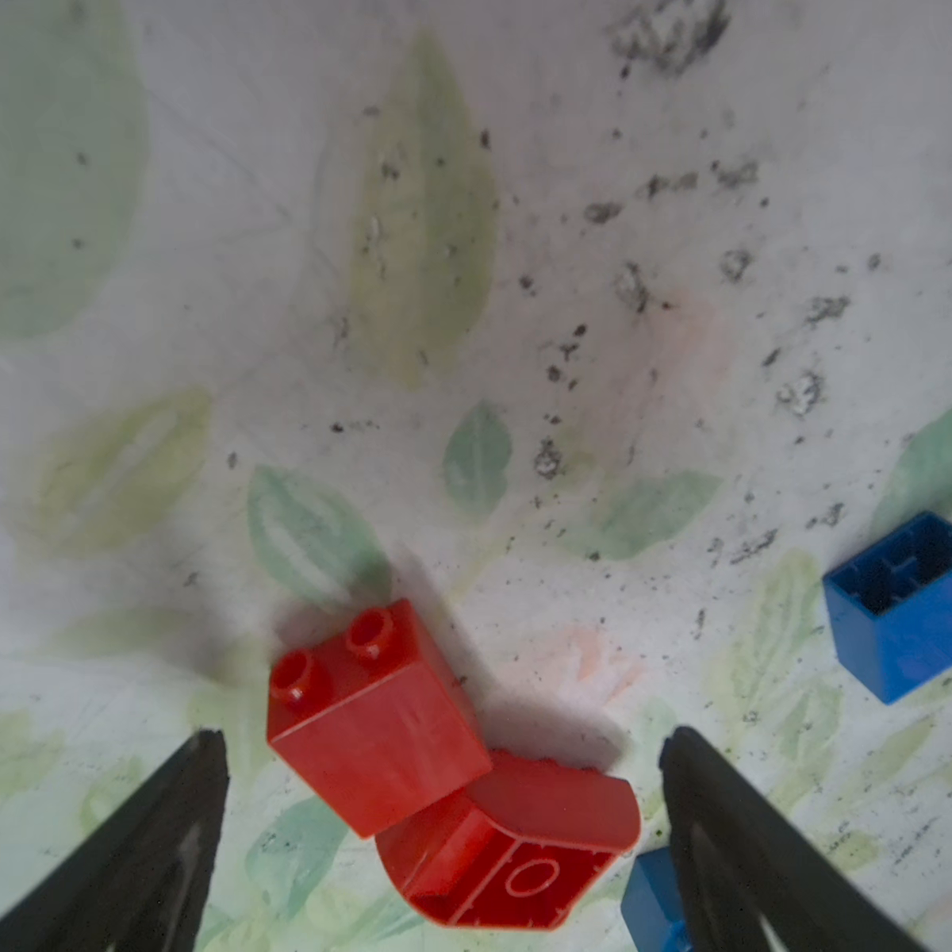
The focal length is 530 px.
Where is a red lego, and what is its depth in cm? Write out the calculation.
Location: (367, 715)
Opposite edges: (323, 641), (417, 810)
Apparent size = sqrt((417 - 323)^2 + (810 - 641)^2) = 193 px
Real size ≈ 3.8 cm
Distance = focal length * real size / apparent size = 530 * 3.8 / 193 = 10.4 cm
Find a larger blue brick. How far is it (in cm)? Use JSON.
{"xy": [912, 593], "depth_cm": 12.5}
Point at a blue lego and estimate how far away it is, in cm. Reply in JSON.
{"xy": [653, 904], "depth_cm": 16.5}
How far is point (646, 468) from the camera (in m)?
0.11
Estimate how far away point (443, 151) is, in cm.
7.4
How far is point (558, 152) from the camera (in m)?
0.08
